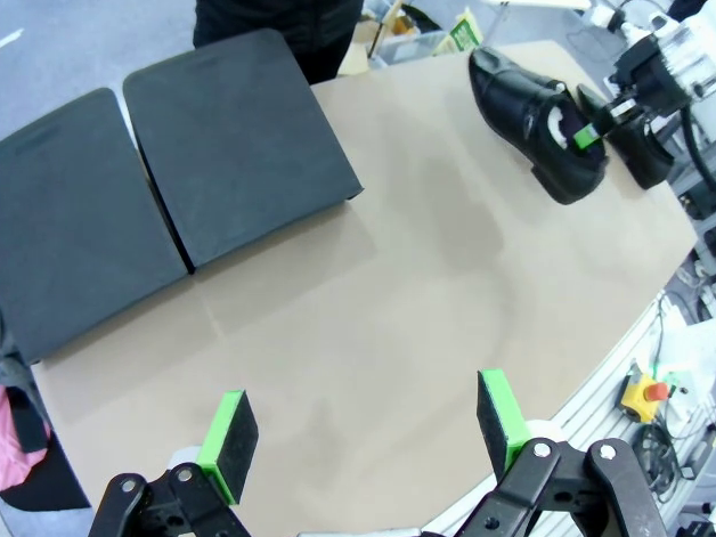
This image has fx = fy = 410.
Operator: I'd like to know the distance between the red emergency button @ (643,391) and the stand @ (163,188).
Robot: 86.2cm
Operator: I'd like to know the distance between point (108,27) and point (190,241).
Robot: 215.7cm
Operator: I'd like to know the distance between point (114,431) and point (141,454).
Robot: 4.1cm
Operator: I'd like to know the distance between point (161,287) and point (220,105).
Robot: 21.7cm
Operator: Which has the lower depth value, point (108,27) or point (190,241)?
Robot: point (190,241)
Operator: Is it the case that the red emergency button @ (643,391) lies farther from the camera than the stand @ (163,188)? (Y/N)
Robot: Y
Operator: Point (161,287) — depth?
Robot: 39.1cm
Operator: From this vantage point, how far off is point (220,105)?
Robot: 43.5cm
